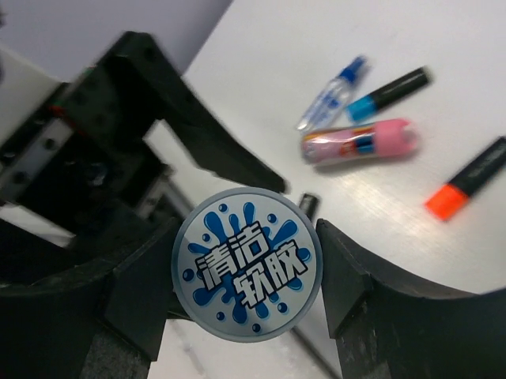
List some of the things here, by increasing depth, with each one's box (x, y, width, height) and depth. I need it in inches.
black orange highlighter: [425, 137, 81, 84], 12.6 in
pink bottle: [301, 118, 116, 47], 13.6 in
black blue highlighter: [346, 67, 85, 55], 15.7 in
clear bottle blue cap: [338, 56, 28, 28], 16.4 in

